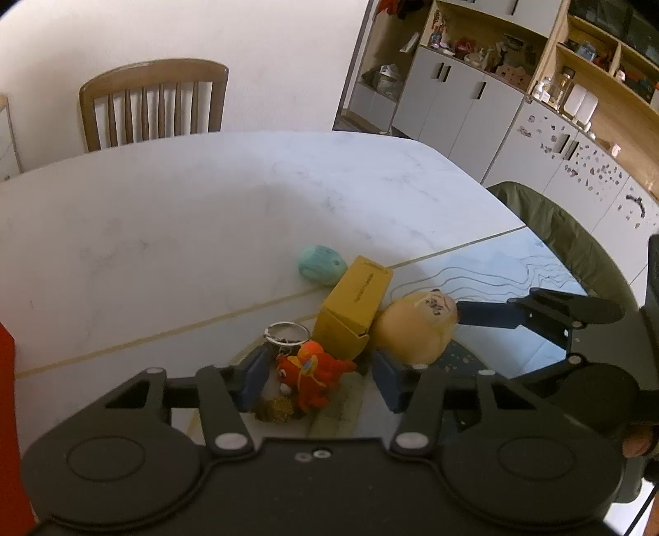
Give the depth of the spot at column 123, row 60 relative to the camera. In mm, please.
586
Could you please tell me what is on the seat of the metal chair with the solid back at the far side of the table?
The chair at the far side looks wooden and has a slatted back rather than a solid one, and its seat is hidden by the table.
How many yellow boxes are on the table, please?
One
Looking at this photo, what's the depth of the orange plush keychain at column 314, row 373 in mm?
156
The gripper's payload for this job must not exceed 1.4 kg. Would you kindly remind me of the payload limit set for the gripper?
The gripper's payload limit is 1.4 kg.
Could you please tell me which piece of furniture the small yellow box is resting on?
The table
